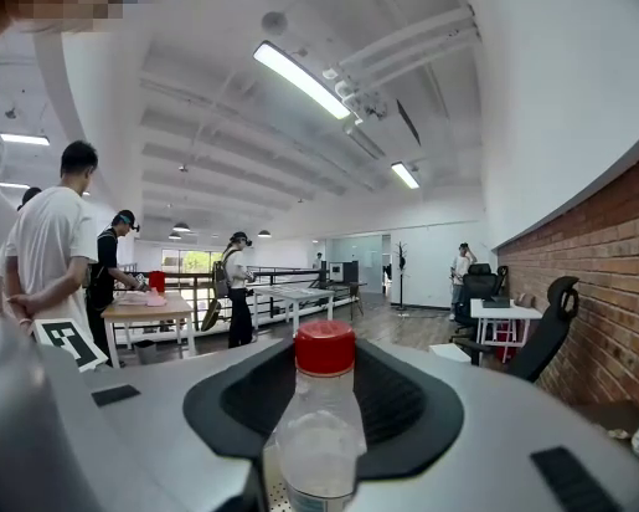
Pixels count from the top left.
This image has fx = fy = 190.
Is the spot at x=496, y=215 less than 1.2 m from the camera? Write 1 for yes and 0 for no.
0

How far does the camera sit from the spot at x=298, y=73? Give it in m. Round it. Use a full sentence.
The spot at x=298, y=73 has a depth from the camera of 1.3 m.

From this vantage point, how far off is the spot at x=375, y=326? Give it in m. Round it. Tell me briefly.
The depth of the spot at x=375, y=326 is 3.5 m.

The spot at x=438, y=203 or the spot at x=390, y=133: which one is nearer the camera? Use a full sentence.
Of the spot at x=438, y=203 and the spot at x=390, y=133, nearest the camera position is the spot at x=390, y=133.

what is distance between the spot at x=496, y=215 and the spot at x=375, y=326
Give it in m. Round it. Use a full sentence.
A straight line from the spot at x=496, y=215 to the spot at x=375, y=326 would be 2.9 m long.

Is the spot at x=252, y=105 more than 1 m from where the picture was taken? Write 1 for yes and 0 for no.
1

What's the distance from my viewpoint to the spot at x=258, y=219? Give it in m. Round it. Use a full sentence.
In this image, the depth of the spot at x=258, y=219 is roughly 6.1 m.

